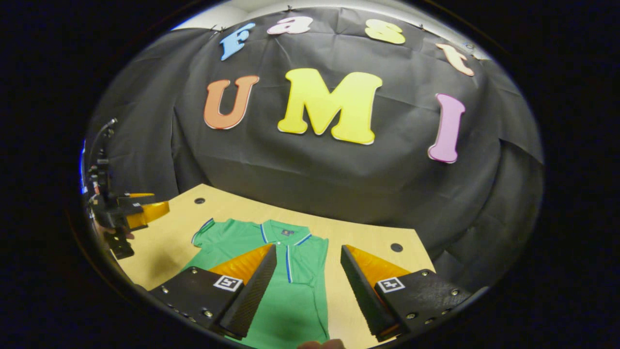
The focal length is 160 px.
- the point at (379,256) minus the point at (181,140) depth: -22 centimetres
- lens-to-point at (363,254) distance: 12 centimetres
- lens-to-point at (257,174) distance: 63 centimetres
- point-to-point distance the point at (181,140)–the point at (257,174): 57 centimetres
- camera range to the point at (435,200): 49 centimetres
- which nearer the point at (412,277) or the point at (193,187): The point at (412,277)
